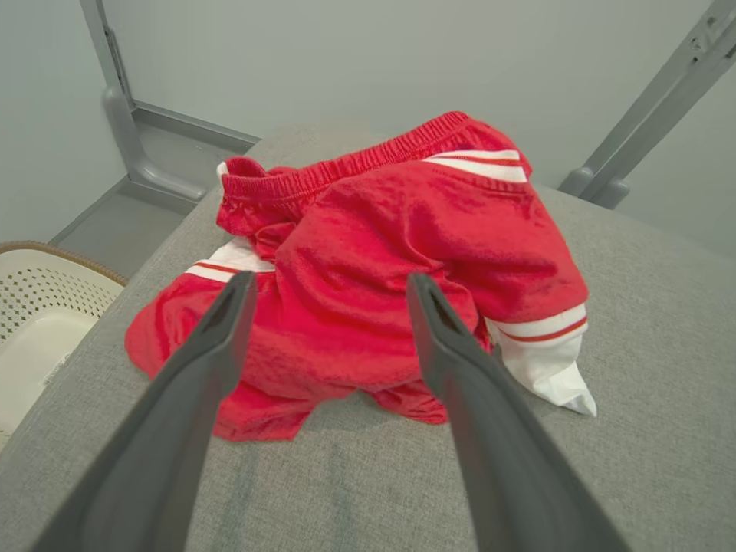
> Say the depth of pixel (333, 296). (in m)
0.198 meters
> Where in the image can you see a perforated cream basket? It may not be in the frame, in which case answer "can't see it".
(6, 306)
